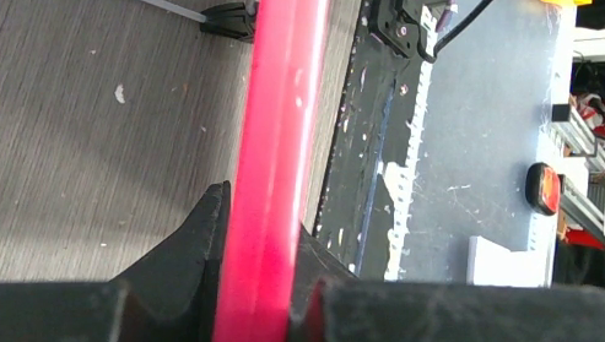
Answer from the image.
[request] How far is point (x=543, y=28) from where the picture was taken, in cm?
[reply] 83 cm or so.
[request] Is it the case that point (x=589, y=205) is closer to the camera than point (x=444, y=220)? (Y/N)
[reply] N
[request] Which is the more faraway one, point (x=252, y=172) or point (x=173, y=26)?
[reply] Point (x=173, y=26), I'd say.
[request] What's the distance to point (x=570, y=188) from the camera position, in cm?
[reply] Point (x=570, y=188) sits about 90 cm away.
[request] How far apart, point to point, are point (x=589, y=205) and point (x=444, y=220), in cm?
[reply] Straight line: 51 cm.
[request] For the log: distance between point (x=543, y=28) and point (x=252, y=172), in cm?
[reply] About 88 cm, straight-line.
